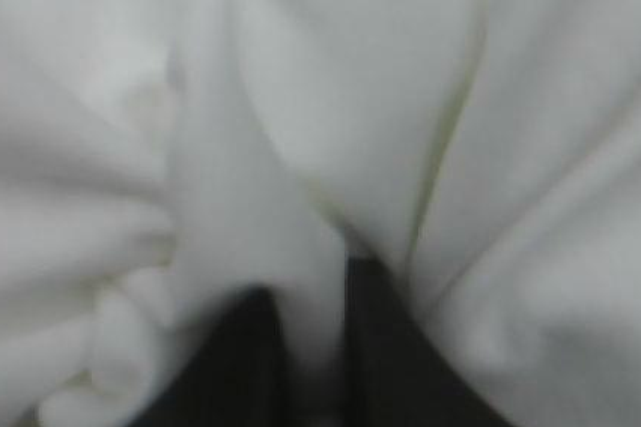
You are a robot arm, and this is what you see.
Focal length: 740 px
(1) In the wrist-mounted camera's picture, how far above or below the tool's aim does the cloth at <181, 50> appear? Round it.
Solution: 4 centimetres up
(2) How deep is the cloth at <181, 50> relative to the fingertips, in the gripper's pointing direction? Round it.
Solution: approximately 1 centimetre
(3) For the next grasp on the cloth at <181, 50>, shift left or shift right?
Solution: left
